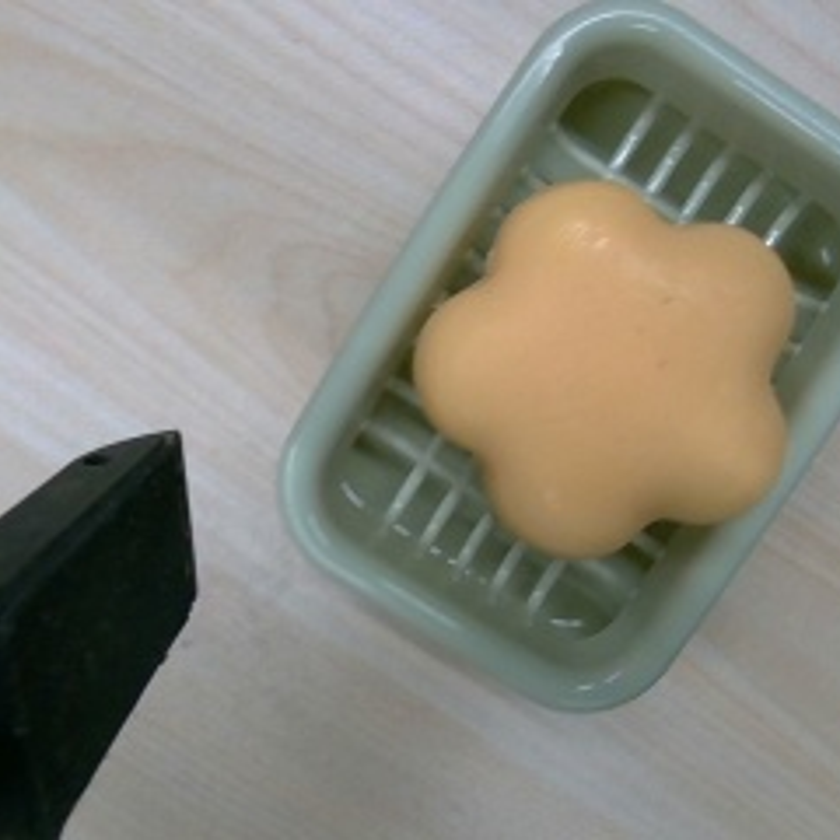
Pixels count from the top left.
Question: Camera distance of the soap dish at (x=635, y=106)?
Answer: About 15.4 cm.

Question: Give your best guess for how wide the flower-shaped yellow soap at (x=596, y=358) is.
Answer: About 5.8 cm.

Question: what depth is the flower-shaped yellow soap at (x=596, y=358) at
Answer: About 12.2 cm.

